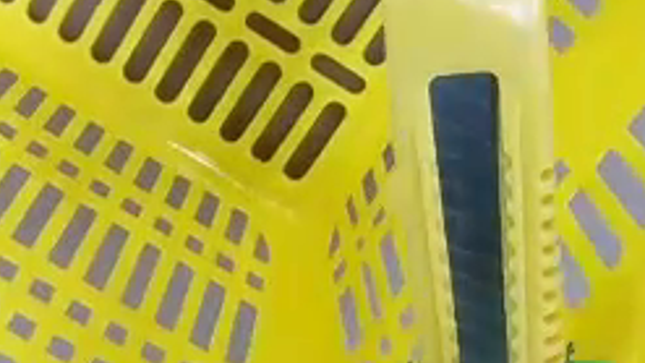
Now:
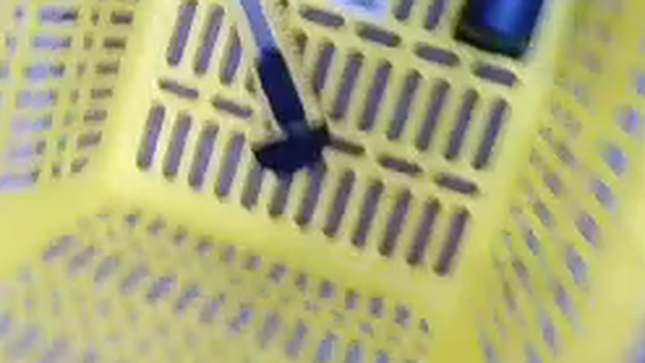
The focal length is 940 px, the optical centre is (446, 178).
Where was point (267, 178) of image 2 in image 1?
[100, 9]
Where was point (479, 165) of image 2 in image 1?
[373, 58]
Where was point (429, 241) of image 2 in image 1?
[288, 136]
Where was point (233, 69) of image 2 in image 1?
out of view
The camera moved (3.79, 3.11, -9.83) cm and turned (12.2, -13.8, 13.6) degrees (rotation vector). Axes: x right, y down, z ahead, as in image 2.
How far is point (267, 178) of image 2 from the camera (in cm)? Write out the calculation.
In image 1: (100, 9)
Lens distortion: too large to triangulate
Depth by eye ~ 44.2 cm
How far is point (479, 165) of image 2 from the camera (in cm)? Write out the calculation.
In image 1: (373, 58)
Lens distortion: small
Corrected for the turn = (373, 58) rotated by (-12.2, 13.8, -13.6) degrees = (597, 251)
Parallax in x = 597 - 479 = 118 px
Pixels from centre = 597 - 446 = 151 px
Depth = (focal length * move right - pixels from centre * move ahead) / parallax = (940 * 3.79 - 151 * (-9.83)) / 118 = (3562.6 - (-1484.33)) / 118 = 5046.93 / 118 = 42.8 cm
